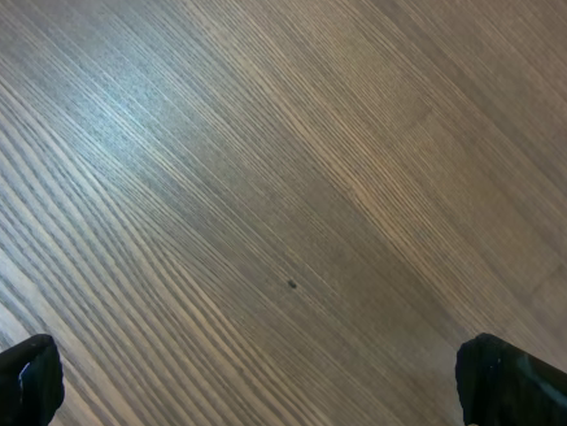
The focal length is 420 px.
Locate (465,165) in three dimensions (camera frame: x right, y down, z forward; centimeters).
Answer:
(14.3, -3.7, 33.7)

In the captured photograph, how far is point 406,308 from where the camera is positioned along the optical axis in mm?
313

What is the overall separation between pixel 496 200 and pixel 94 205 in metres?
0.300

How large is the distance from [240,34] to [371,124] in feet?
0.384

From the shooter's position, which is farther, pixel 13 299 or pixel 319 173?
pixel 319 173

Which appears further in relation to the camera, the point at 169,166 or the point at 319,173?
the point at 319,173

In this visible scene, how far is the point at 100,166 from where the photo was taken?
270mm

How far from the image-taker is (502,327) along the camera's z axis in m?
0.330

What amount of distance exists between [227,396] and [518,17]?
0.385m

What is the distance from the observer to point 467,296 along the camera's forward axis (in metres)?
0.326

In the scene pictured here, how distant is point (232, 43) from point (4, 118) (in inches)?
6.28

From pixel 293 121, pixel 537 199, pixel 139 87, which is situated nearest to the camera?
pixel 139 87

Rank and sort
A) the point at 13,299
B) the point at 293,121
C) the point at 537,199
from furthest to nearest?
the point at 537,199 > the point at 293,121 > the point at 13,299

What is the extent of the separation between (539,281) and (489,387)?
301mm

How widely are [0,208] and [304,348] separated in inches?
8.50

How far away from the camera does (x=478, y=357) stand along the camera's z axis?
3.69 inches

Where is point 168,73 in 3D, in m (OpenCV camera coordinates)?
(-0.080, -0.096, 0.286)

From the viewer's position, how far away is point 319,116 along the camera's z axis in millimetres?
311

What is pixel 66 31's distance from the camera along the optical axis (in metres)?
0.273

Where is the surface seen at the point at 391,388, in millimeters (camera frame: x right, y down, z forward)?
(76, 125, 303)

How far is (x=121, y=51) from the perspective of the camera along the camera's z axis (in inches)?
11.02

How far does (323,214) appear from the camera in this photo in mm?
304
